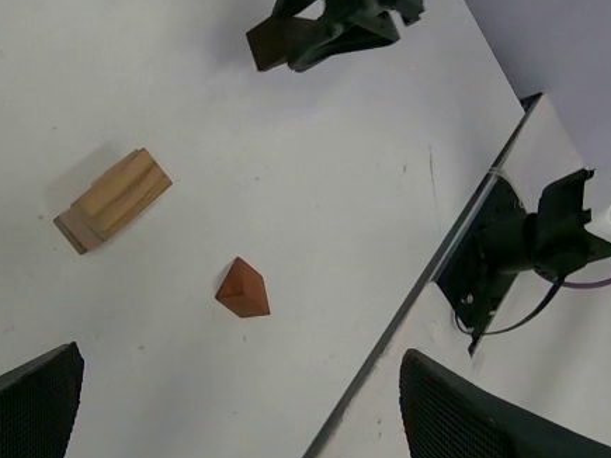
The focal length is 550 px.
Fingertips to the small wooden block at (240, 294): how far?
A. 471 millimetres B. 258 millimetres C. 857 millimetres
B
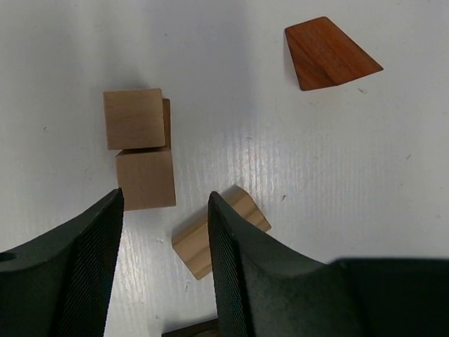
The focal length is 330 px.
Fingertips to the tan rectangular block at (134, 112): how far?
A. 49 millimetres B. 29 millimetres
A
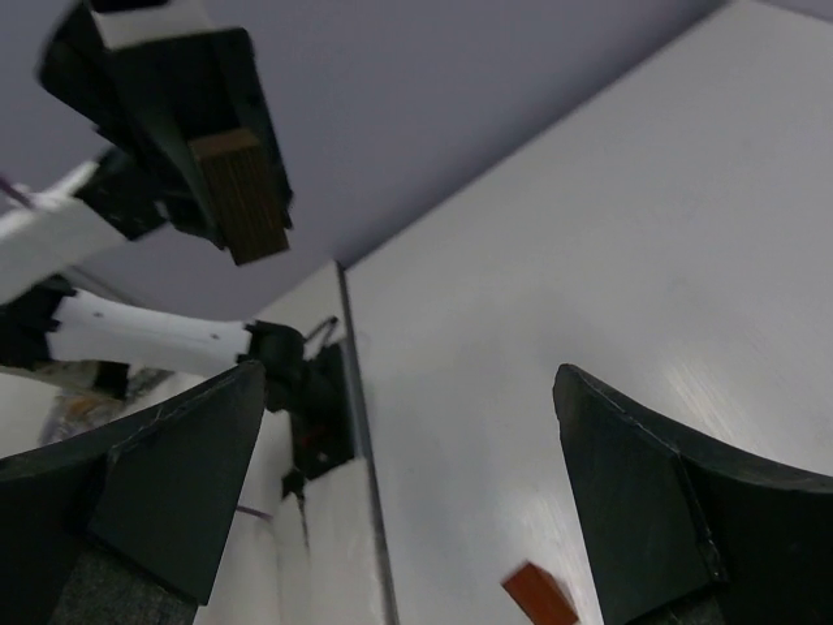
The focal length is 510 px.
Fingertips to the dark brown striped block at (232, 159): how far?
A. 695 millimetres B. 75 millimetres C. 330 millimetres D. 157 millimetres
D
